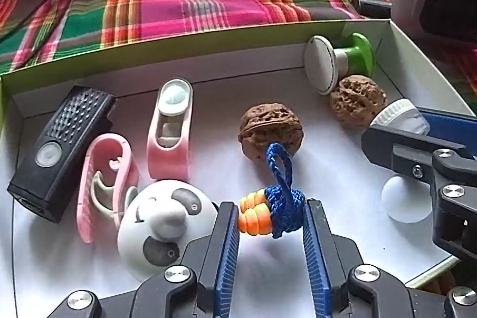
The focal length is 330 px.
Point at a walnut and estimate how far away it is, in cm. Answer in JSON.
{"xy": [270, 129], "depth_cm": 14.2}
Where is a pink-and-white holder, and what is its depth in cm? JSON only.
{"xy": [170, 126], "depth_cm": 14.0}
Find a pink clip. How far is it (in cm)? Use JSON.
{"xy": [106, 182], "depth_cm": 12.6}
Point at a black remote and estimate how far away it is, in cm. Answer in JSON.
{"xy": [64, 145], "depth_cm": 12.0}
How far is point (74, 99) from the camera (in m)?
0.136
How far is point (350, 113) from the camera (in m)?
0.164
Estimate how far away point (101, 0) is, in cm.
23.7
